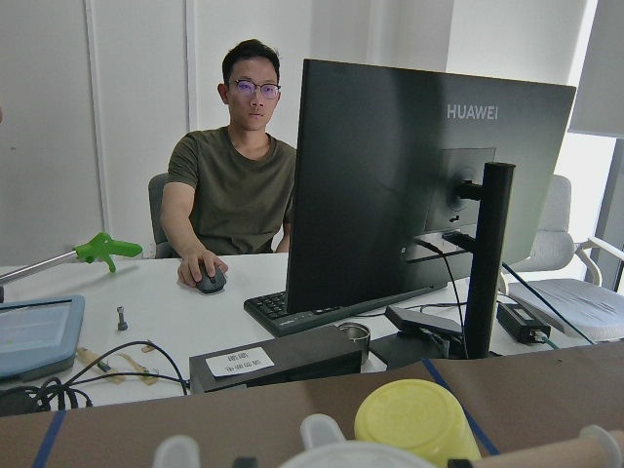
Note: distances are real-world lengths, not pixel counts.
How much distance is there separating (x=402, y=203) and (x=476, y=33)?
1.434 m

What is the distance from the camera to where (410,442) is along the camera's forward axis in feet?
0.708

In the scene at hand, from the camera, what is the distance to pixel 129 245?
102.1cm

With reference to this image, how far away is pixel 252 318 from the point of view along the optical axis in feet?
2.800

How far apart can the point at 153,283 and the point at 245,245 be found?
0.499m

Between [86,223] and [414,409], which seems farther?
[86,223]

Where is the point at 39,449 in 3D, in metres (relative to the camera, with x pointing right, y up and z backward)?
(-0.241, -0.192, -0.395)

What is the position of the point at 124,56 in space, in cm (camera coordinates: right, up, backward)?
(-85.7, 80.1, -204.3)

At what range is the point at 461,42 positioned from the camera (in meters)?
1.732

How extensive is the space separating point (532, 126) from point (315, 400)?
542 millimetres

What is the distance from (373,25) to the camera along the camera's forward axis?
1.955 meters

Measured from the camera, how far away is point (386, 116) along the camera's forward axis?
55.6cm

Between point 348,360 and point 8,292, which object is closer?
point 348,360

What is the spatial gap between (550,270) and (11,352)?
1966 millimetres

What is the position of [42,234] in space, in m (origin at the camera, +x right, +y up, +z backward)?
(-1.301, -0.009, -2.164)

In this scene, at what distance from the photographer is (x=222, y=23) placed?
6.928 ft

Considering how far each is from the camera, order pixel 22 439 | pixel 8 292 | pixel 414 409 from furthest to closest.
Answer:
pixel 8 292, pixel 22 439, pixel 414 409

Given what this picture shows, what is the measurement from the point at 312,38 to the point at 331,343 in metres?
1.960

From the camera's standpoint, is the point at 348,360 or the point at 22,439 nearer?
the point at 22,439

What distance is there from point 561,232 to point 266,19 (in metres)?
1.663

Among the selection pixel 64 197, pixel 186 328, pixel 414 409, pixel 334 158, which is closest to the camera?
pixel 414 409

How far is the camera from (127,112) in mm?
2117

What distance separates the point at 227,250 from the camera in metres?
1.436
